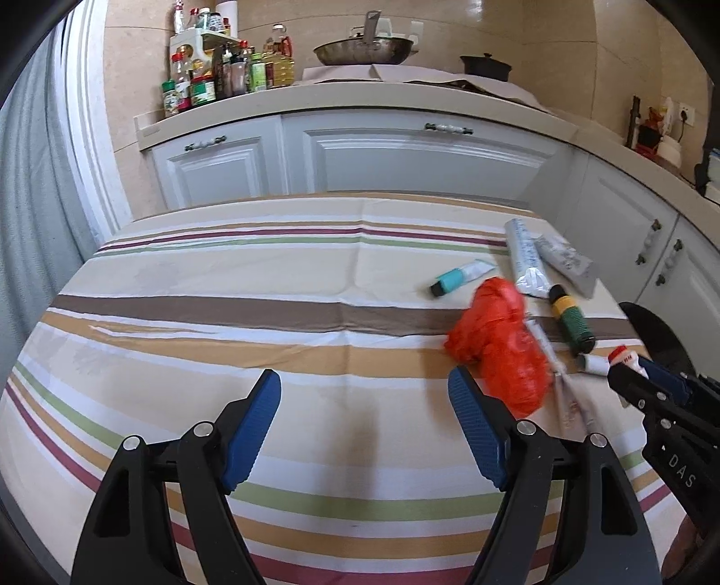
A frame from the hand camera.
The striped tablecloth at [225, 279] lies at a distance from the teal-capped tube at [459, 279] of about 8.3in.
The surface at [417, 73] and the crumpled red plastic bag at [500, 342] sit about 28.0in from each other.
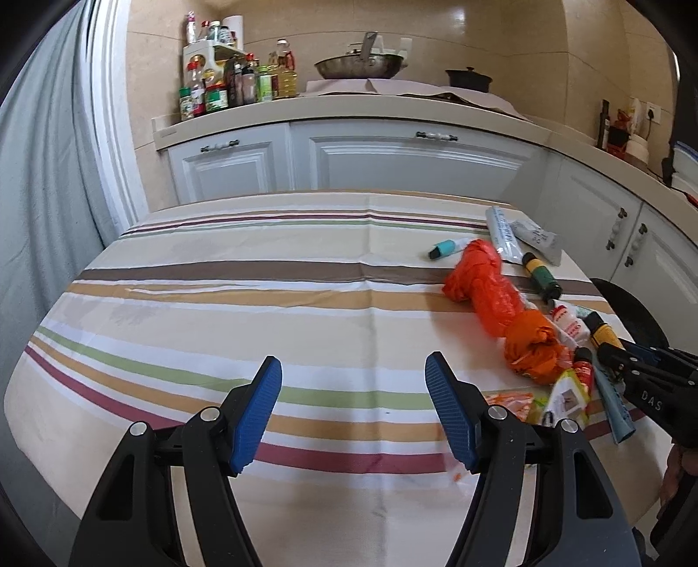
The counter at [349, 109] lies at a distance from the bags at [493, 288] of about 24.1in.
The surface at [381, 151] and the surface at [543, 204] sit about 22.9in from each other.
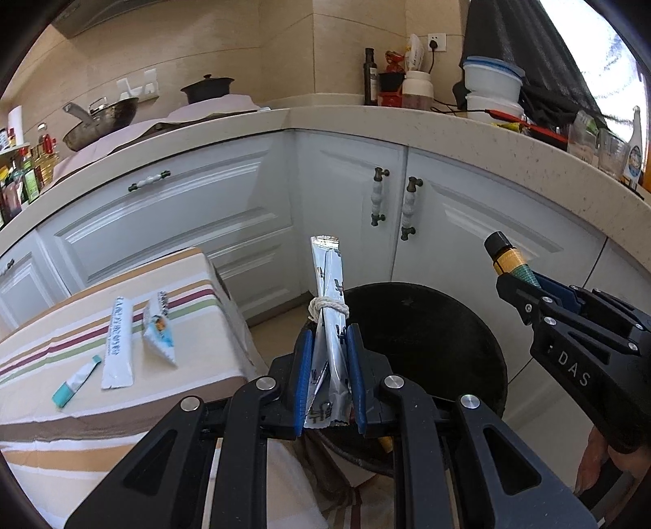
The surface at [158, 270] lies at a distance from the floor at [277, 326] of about 28.6in.
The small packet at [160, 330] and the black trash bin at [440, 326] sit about 14.7in from each other.
